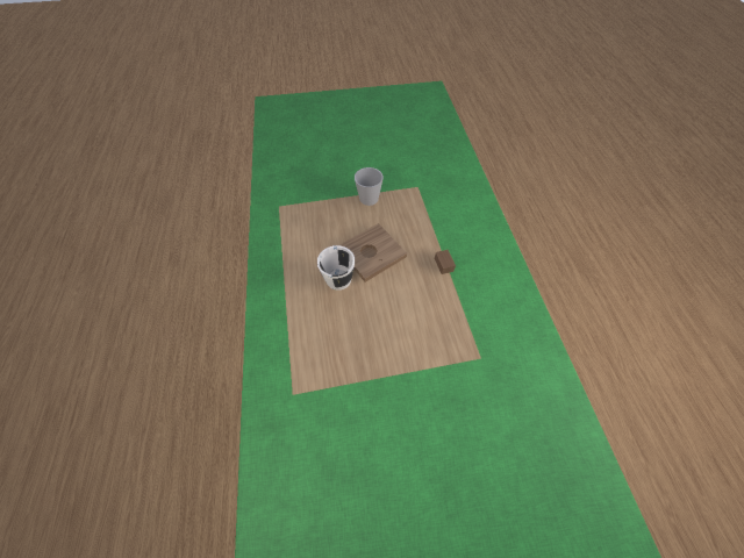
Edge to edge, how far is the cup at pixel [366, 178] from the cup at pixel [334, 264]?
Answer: around 201 mm
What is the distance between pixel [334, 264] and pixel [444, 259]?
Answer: around 270 mm
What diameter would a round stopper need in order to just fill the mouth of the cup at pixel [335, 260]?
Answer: around 77 mm
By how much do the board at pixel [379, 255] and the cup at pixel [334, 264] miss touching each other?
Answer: around 14 mm
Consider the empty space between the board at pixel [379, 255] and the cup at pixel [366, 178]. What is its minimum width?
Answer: around 80 mm
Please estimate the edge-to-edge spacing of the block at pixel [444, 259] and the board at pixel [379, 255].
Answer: around 70 mm
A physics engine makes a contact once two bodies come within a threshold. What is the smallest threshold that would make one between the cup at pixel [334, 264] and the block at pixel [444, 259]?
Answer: around 210 mm
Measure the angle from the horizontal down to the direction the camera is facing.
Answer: around 58 degrees
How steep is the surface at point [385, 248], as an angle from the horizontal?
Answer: around 0 degrees
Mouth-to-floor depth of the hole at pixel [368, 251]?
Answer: around 13 mm
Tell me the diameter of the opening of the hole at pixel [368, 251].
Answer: around 41 mm
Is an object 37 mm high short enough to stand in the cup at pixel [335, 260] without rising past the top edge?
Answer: yes
